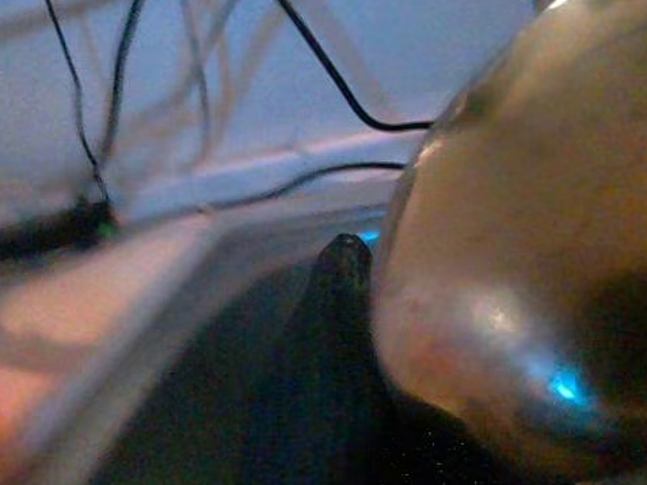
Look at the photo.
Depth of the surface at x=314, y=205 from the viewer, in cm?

Estimated at 44 cm.

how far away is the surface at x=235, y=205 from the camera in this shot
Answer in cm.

Estimated at 48 cm.

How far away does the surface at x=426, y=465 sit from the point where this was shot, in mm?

Close to 63 mm.

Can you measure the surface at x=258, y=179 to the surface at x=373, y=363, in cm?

About 43 cm.

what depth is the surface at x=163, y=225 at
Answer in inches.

Looks like 19 in.

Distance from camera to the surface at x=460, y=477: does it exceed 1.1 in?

Yes.

